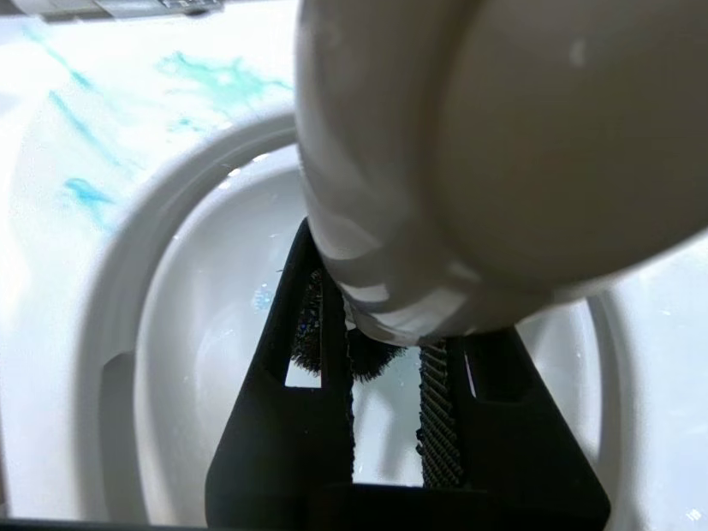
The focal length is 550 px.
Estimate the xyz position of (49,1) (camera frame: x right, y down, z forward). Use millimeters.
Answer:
(-149, -129, 254)

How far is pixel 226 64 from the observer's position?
268 millimetres

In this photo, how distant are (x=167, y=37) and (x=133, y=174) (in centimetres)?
7.2

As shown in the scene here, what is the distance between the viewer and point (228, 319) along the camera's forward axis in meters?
0.401

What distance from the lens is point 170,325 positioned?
363mm

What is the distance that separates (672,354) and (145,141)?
27.6cm

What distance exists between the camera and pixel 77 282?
28.2 centimetres

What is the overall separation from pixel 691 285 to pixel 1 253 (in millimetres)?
347

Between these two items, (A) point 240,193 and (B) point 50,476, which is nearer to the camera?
(B) point 50,476

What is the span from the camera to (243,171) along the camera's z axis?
331mm

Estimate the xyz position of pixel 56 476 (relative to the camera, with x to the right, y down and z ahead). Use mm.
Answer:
(-163, 115, 288)

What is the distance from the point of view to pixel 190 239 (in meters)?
0.347

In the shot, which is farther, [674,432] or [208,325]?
[208,325]

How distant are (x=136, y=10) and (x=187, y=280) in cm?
17.0

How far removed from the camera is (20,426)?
0.288 metres

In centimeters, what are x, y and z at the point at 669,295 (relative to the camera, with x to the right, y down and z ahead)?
(14.4, 1.4, 25.7)

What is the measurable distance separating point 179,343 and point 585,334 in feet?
0.853

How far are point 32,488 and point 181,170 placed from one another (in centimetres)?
19.2

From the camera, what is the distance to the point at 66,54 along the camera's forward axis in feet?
0.904

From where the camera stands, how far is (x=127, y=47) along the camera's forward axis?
10.72 inches

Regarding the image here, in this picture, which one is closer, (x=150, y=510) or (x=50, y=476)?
(x=50, y=476)
